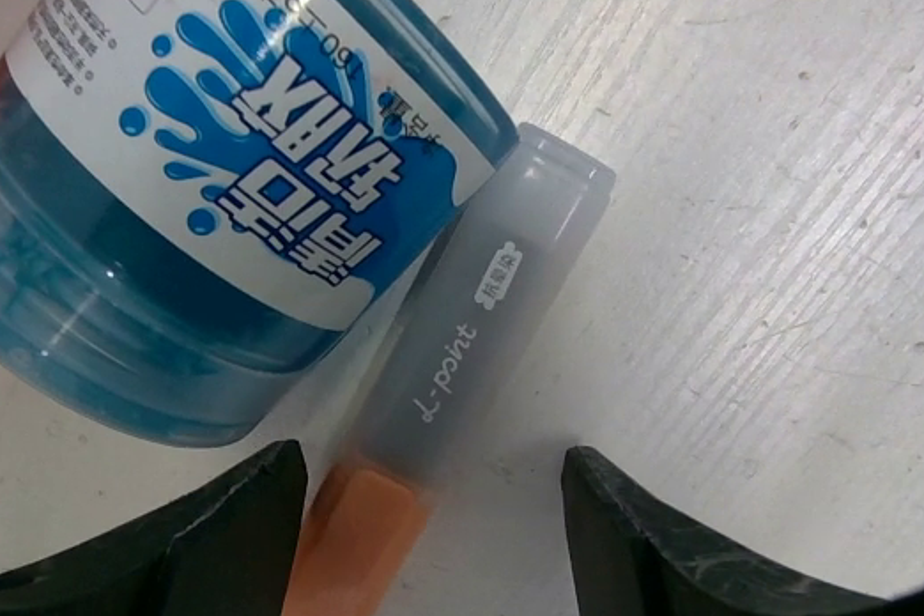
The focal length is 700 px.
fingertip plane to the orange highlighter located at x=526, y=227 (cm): 3.1
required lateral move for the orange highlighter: right
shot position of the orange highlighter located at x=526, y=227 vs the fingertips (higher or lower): higher
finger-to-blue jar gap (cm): 8.4
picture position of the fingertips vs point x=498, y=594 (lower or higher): higher
